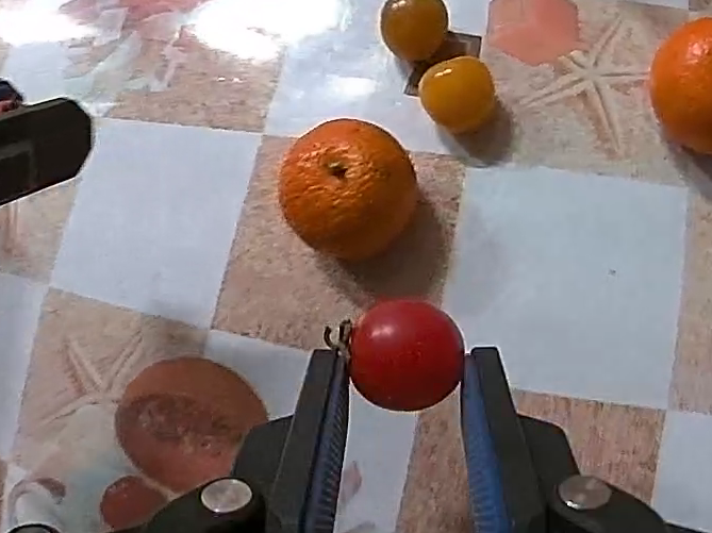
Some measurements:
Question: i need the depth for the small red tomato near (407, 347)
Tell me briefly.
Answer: From the lens, the small red tomato near (407, 347) is about 4.5in away.

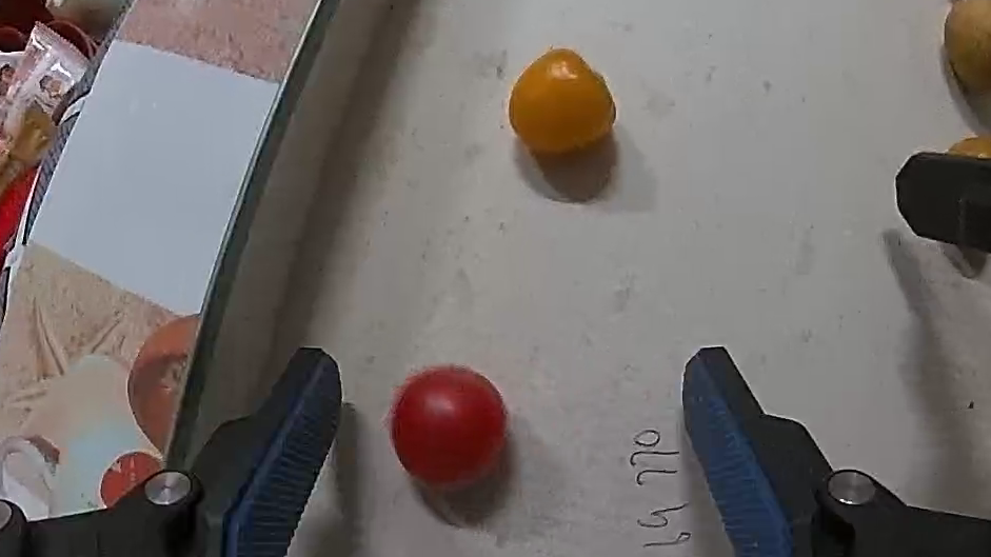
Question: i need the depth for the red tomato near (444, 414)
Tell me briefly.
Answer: From the lens, the red tomato near (444, 414) is about 4.3in away.

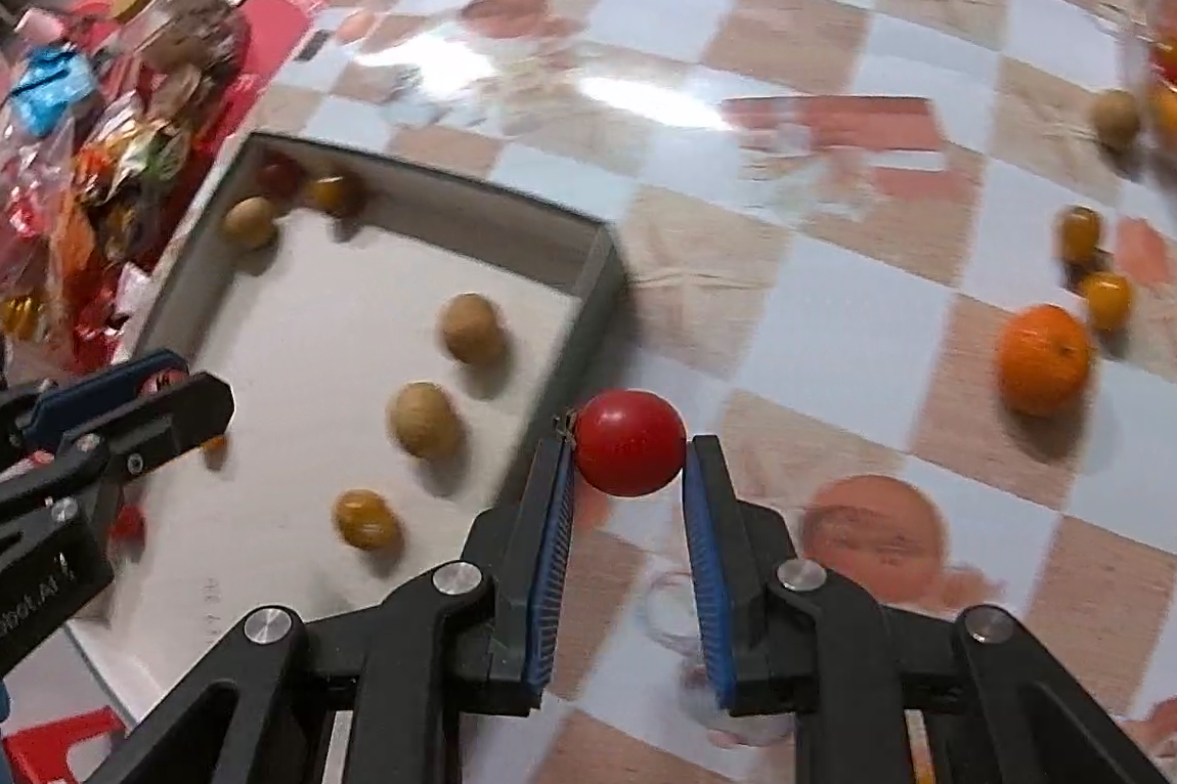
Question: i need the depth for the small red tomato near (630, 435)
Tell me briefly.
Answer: From the lens, the small red tomato near (630, 435) is about 4.5in away.

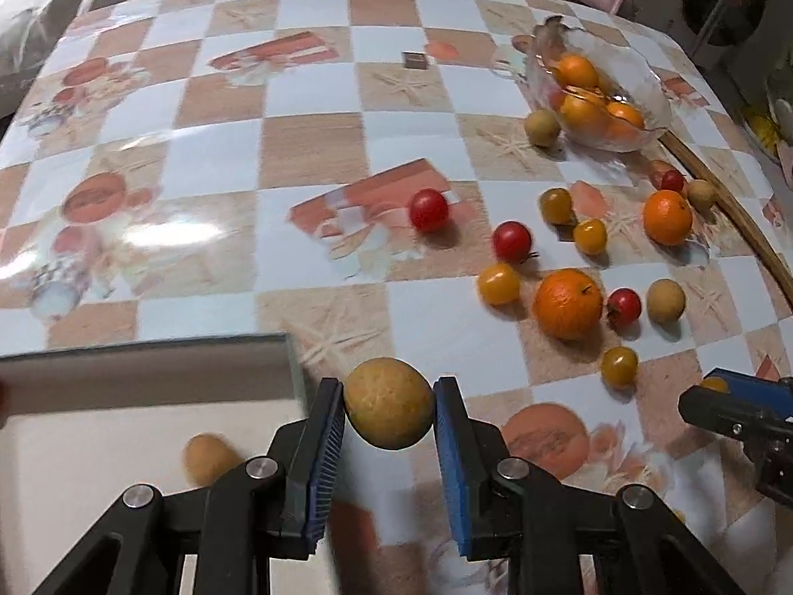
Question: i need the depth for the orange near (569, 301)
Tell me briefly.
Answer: From the lens, the orange near (569, 301) is about 7.3in away.

